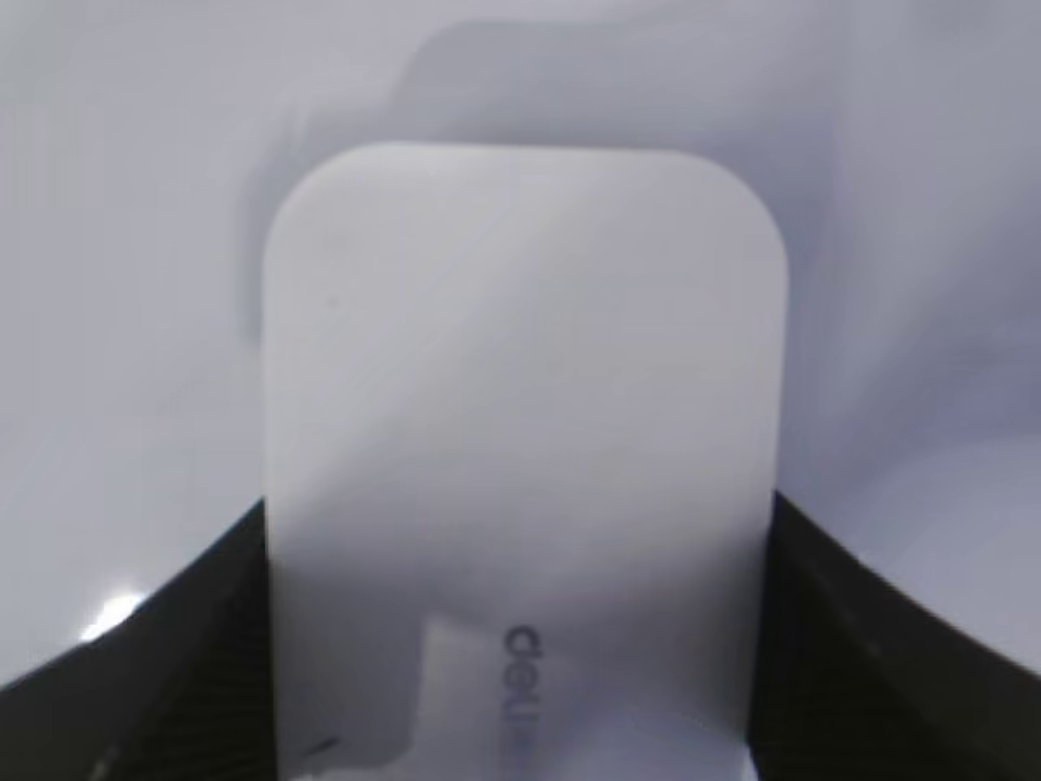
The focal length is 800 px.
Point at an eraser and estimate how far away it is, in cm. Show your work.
Position in the image: (521, 472)
Edge pixels: (265, 462), (775, 462)
Apparent size = 775 − 265 = 510 px
True size ≈ 6.1 cm
Distance from the camera = focal length × true size / apparent size = 800 × 6.1 / 510 = 9.6 cm
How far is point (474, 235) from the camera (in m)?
0.092
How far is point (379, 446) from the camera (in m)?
0.094
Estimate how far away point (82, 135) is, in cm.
12.0
